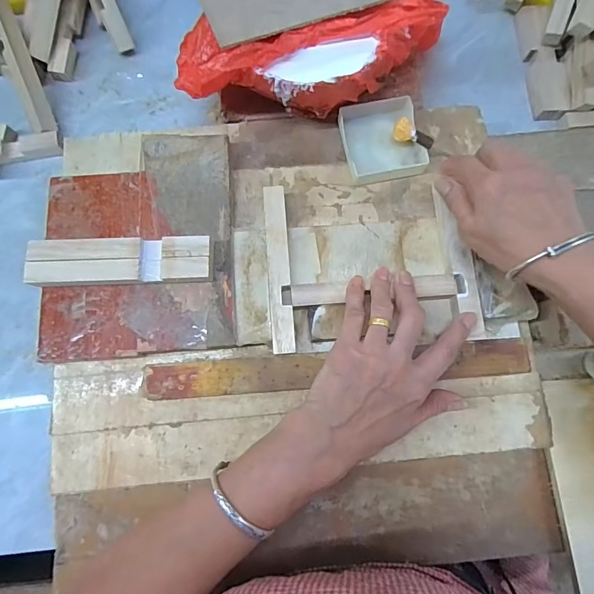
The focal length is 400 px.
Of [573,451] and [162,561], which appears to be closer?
[162,561]

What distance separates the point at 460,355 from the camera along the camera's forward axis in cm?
33.1

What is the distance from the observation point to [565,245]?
10.40 inches

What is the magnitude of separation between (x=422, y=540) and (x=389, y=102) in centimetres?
40.0

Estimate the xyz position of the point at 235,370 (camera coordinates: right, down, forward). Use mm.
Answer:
(-51, 60, 330)

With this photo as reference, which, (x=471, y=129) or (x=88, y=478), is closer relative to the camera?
(x=88, y=478)

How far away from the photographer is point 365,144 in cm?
39.2

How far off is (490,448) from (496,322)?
0.105 m

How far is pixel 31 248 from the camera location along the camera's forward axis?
33.0 cm

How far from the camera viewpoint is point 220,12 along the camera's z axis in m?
0.334

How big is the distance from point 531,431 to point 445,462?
76 millimetres

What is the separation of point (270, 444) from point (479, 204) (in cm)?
23.0

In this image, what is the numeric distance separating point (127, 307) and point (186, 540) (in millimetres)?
185

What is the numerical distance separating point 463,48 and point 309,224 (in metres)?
0.306

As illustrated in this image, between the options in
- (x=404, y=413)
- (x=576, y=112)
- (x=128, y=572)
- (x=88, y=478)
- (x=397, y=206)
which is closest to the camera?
(x=128, y=572)

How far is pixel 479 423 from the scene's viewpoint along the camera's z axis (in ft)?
1.108

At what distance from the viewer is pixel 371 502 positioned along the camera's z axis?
1.136 ft

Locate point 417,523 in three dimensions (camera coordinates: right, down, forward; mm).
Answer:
(103, 194, 343)

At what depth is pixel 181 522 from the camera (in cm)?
25.7

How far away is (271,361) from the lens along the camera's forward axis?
0.331 metres

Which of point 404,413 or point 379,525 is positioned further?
point 379,525

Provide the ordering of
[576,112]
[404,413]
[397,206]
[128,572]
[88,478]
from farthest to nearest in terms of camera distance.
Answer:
1. [576,112]
2. [397,206]
3. [88,478]
4. [404,413]
5. [128,572]

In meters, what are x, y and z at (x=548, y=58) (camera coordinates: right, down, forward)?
(0.283, -0.269, 0.451)
